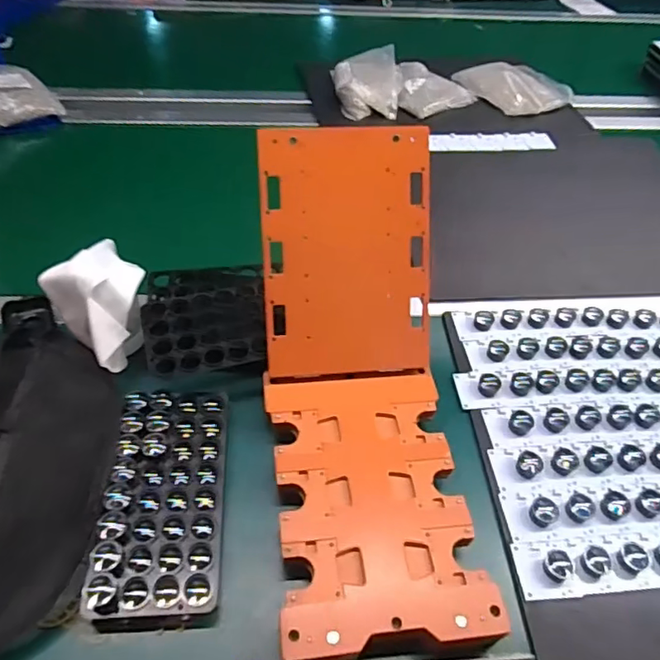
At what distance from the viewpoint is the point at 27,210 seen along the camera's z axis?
3.057ft

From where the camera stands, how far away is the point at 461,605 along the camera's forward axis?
423mm

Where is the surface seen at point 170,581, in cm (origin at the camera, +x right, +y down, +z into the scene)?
(-12.5, 19.6, 42.9)

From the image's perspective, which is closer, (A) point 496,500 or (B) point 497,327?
(A) point 496,500

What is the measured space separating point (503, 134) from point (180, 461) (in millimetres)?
752

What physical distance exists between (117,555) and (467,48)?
1.33m

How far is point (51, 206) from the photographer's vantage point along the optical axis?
3.153 ft

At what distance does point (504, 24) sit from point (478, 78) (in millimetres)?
371

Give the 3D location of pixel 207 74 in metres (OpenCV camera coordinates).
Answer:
(-0.312, -0.649, 1.320)

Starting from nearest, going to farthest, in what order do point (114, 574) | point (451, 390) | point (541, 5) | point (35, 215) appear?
point (114, 574), point (451, 390), point (35, 215), point (541, 5)

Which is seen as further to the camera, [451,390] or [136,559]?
[451,390]

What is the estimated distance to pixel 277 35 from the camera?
4.301 ft

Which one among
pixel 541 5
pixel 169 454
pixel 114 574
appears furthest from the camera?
pixel 541 5

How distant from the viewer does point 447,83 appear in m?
0.99

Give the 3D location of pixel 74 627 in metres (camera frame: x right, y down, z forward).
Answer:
(-0.198, 0.229, 0.422)

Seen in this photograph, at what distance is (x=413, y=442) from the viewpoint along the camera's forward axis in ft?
1.67

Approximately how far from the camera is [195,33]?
1259mm

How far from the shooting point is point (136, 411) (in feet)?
1.65

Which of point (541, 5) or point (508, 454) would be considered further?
point (541, 5)

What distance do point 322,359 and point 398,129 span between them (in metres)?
0.23

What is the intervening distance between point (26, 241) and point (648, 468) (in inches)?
39.87

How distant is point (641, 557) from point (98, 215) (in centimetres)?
98.1

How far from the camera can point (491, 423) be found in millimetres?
561
